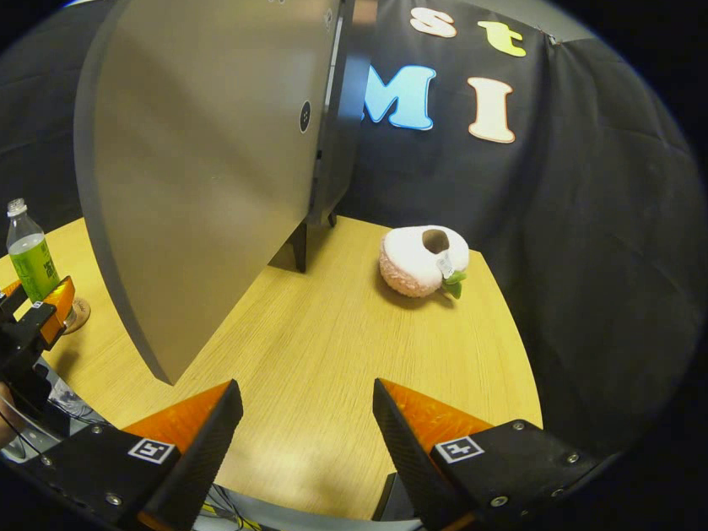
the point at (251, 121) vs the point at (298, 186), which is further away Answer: the point at (298, 186)
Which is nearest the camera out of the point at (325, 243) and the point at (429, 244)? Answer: the point at (429, 244)
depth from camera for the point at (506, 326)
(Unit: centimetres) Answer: 45.5 cm
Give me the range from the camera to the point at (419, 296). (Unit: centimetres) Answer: 47.3 cm
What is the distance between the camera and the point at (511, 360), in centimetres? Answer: 37.3 cm
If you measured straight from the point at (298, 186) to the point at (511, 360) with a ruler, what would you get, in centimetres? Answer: 45.7 cm
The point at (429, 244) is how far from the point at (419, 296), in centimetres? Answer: 10.8 cm
